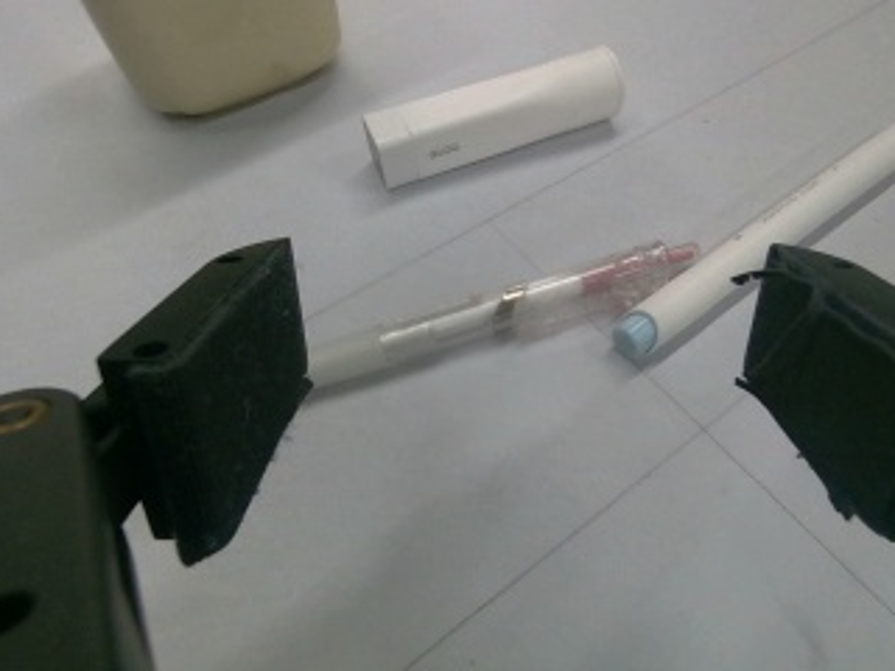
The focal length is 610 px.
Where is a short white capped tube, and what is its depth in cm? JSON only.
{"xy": [496, 116], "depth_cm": 19.8}
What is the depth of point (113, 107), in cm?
23.3
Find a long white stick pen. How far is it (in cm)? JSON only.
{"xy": [776, 222], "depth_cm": 17.9}
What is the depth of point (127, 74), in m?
0.215
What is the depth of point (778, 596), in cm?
13.0
